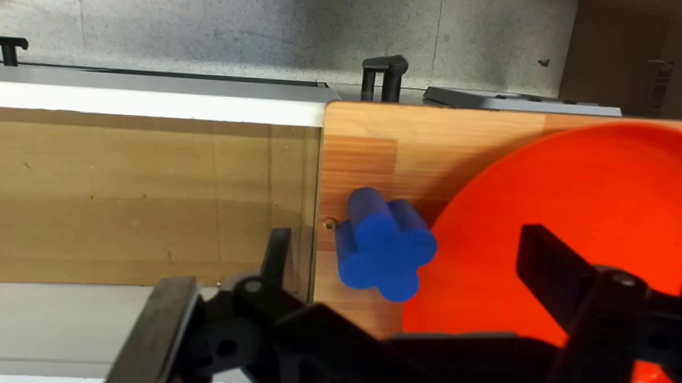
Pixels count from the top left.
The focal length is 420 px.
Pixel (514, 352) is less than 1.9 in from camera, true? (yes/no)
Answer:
No
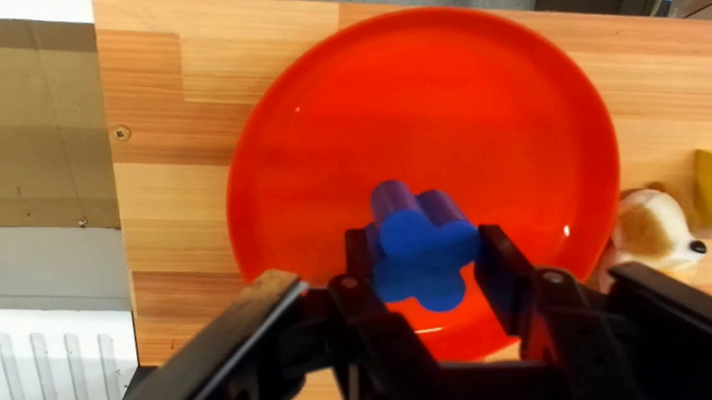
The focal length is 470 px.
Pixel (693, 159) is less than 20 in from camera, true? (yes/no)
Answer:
Yes
